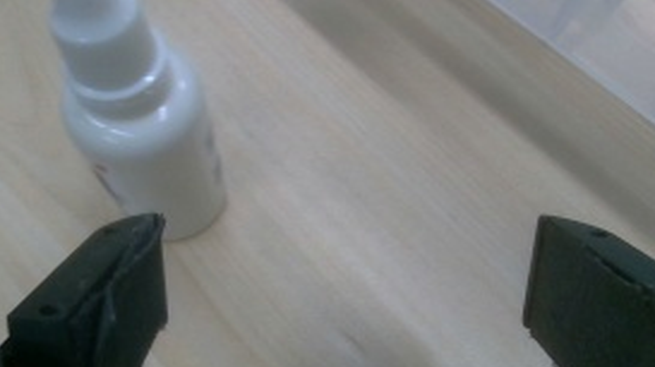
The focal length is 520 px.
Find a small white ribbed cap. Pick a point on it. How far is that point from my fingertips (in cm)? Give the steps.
Where the fingertips would meet: at (337, 248), depth ≈ 11.2 cm
Small white ribbed cap: at (101, 32), depth ≈ 8.7 cm
Ahead = object depth − fingertip depth = 8.7 − 11.2 = -2.5 cm
Right of the fingertips ≈ -4.1 cm
Down from the fingertips ≈ -3.8 cm
Total distance = √(ahead² + right² + down²) = √((-2.5)² + (-4.1)² + (-3.8)²) = 6.1 cm
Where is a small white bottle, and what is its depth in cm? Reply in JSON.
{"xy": [137, 118], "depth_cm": 10.3}
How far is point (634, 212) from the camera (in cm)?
15.8
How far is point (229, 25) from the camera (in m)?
0.181
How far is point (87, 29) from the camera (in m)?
0.086
